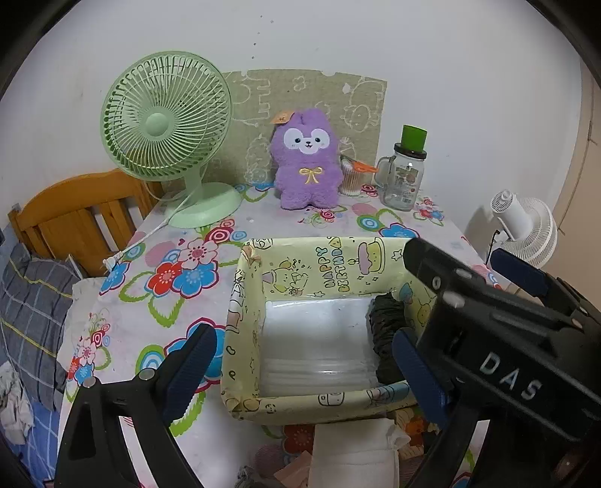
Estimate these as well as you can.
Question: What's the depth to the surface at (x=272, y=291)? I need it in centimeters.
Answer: 26.0

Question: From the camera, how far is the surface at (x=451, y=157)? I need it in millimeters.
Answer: 518

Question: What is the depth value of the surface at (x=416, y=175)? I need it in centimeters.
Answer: 41.5

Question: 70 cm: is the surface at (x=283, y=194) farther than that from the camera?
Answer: Nope.

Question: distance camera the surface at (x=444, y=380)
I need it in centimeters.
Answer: 5.9

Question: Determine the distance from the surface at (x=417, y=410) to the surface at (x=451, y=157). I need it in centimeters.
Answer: 65.1

